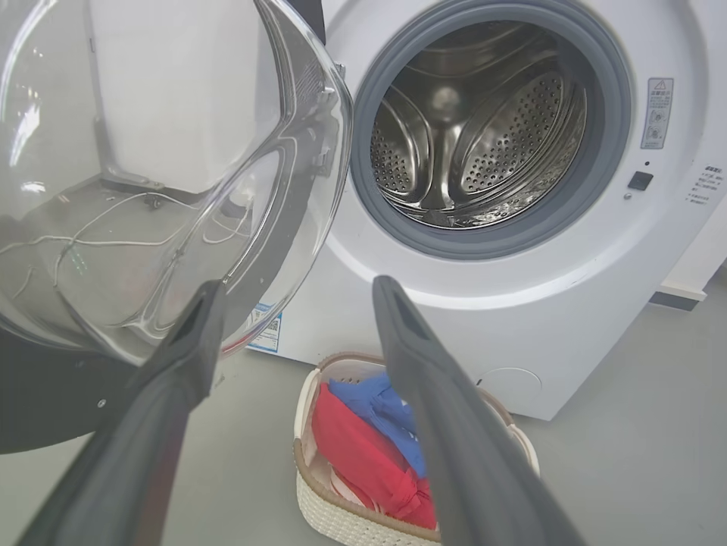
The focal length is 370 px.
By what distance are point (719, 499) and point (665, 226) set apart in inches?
22.64

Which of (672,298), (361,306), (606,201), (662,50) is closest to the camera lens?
(662,50)

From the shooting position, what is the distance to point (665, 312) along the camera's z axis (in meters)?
1.244

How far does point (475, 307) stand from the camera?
61.5 cm

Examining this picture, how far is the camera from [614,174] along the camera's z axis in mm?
510

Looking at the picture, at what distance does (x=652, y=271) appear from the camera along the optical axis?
55.5cm

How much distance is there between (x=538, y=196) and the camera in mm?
564

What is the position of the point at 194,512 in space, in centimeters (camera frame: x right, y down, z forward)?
(-23.6, 33.5, 49.6)

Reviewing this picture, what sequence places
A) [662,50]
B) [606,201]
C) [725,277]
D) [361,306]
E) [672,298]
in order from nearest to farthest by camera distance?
[662,50] → [606,201] → [361,306] → [672,298] → [725,277]

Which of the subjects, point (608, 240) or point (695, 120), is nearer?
point (695, 120)

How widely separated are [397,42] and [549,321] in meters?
0.461

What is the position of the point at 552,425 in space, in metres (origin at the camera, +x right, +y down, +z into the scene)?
(0.369, 0.300, 0.782)

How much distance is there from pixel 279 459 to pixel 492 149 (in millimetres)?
743

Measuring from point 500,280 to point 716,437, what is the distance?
2.229 ft

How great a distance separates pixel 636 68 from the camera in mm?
439

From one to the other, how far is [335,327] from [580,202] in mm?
414

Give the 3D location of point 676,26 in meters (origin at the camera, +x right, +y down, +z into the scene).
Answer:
(0.335, -0.263, 0.410)

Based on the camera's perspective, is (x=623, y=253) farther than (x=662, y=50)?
Yes

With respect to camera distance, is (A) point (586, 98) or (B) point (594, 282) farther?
(B) point (594, 282)

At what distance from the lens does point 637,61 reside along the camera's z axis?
1.428 feet

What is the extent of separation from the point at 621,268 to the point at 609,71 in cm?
26.1

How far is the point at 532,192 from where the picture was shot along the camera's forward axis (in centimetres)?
57.0

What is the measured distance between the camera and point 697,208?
501mm
